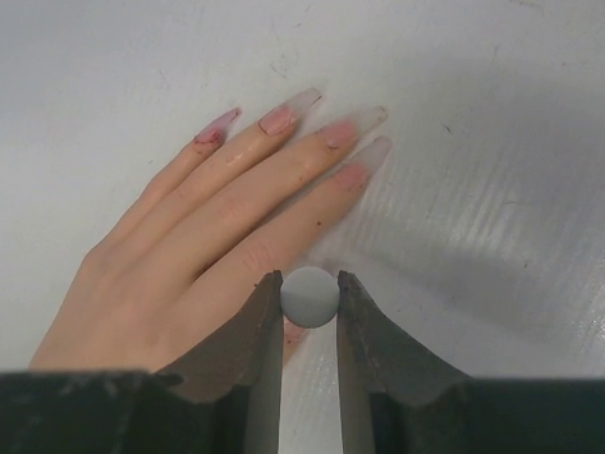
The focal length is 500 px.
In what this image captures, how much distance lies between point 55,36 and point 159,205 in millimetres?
123

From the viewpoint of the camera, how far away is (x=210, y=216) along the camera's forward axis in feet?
0.565

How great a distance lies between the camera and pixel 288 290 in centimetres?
12.6

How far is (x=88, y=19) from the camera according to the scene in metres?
0.234

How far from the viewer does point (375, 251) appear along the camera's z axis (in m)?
0.169

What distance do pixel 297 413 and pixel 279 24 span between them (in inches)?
5.69

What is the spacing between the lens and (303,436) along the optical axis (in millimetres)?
181

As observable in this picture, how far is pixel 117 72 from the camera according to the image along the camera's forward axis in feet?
0.740

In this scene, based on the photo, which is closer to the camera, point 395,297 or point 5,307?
point 395,297

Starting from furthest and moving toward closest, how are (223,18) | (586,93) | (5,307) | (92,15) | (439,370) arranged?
(5,307) → (92,15) → (223,18) → (586,93) → (439,370)

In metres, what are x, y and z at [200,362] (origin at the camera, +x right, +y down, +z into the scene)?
(-0.017, 0.022, 0.083)

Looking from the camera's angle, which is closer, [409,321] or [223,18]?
[409,321]

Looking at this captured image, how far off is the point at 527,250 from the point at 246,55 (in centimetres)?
12.5

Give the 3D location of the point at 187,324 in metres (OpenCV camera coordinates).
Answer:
(-0.038, 0.032, 0.166)

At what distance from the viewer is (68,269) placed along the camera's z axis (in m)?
0.239

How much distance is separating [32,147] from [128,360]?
0.464 feet

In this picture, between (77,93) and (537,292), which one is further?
(77,93)

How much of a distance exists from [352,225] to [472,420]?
140 millimetres

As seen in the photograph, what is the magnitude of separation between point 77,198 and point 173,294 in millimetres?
98

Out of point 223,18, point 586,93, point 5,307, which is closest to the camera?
point 586,93

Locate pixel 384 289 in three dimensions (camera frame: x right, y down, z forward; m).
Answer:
(0.028, 0.021, 0.168)

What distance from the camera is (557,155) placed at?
144mm

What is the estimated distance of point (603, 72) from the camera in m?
0.139
